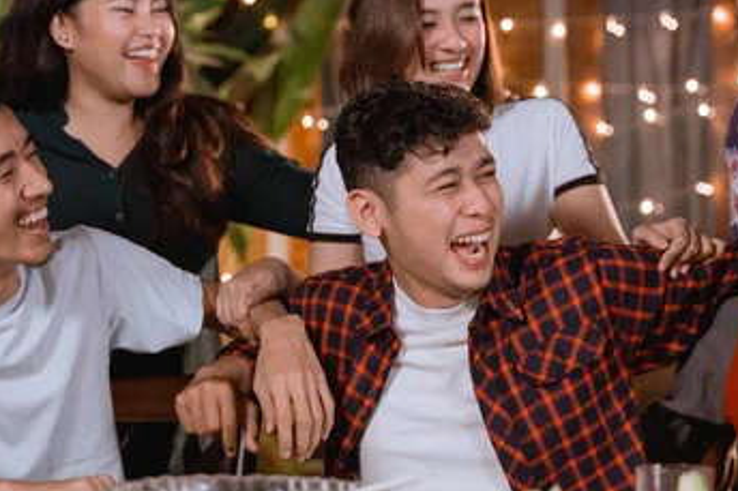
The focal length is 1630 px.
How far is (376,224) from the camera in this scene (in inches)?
93.8

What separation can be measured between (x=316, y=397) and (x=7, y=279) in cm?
55

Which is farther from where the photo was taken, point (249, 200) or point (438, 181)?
point (249, 200)

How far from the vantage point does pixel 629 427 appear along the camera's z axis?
2.26 m

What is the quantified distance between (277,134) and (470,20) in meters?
2.75

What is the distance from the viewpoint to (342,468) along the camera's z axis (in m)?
2.28

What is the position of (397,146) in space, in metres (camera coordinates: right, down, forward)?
(0.04, -0.14, 2.32)

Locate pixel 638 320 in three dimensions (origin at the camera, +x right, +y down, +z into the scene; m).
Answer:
(0.37, 0.10, 2.27)

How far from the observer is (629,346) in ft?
7.52

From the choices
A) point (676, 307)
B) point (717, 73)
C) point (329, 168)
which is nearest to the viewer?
point (676, 307)

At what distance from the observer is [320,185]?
2.90 meters

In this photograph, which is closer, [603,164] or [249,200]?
[249,200]

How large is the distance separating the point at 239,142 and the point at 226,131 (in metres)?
0.03

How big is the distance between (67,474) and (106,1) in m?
1.05

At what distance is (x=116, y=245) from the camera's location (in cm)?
255

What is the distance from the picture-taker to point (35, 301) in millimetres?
2372

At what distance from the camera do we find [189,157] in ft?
9.91

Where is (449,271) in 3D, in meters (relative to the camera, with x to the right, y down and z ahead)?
(0.11, 0.04, 2.25)

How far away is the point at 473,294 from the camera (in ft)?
7.61

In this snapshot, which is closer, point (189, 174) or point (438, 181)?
point (438, 181)

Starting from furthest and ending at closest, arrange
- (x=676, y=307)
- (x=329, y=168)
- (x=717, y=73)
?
1. (x=717, y=73)
2. (x=329, y=168)
3. (x=676, y=307)

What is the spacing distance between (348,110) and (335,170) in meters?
0.45

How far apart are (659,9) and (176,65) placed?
2.73 m
